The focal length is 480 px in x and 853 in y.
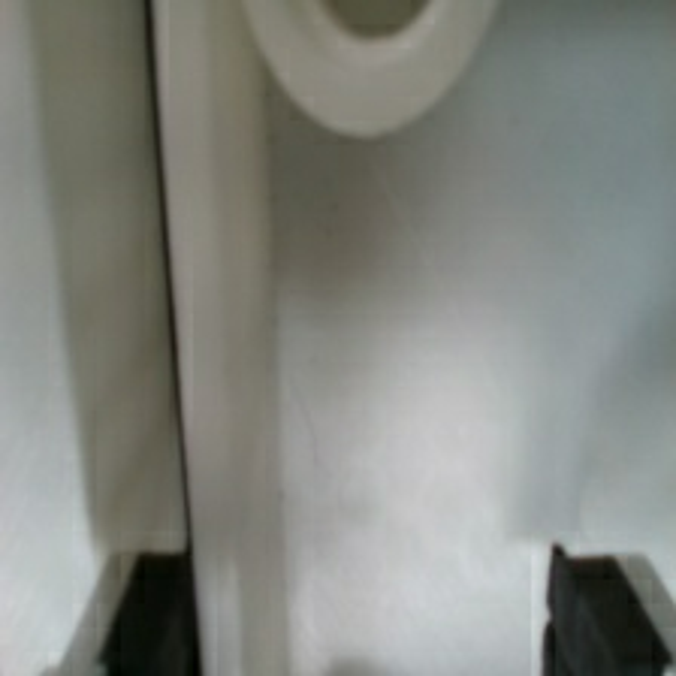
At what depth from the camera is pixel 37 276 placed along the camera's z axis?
0.214 ft

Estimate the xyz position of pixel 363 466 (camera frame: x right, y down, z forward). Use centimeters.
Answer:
(0.4, 1.5, 9.6)

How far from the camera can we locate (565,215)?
0.270 ft

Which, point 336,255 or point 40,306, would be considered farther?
point 336,255

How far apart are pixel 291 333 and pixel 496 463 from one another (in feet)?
0.139

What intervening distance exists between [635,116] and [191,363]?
73 mm

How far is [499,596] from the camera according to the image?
99 millimetres

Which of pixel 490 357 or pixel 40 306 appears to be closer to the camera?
pixel 40 306

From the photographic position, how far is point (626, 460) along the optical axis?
0.090 m

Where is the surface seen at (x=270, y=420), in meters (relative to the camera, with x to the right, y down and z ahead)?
(-0.015, 0.010, 0.096)

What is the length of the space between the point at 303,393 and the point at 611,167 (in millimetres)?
59

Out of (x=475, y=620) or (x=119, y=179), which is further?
(x=475, y=620)

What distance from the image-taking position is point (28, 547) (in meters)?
0.075

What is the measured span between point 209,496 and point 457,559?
53mm

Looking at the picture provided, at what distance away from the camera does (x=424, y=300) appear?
0.289ft

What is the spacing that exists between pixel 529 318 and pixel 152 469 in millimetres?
71

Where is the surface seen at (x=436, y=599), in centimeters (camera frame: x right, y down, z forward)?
(2.0, 3.2, 10.1)

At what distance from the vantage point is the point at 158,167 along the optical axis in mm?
89

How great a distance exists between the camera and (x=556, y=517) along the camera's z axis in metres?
0.094

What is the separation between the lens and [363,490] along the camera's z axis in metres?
0.097

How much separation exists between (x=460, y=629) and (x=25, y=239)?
88 mm
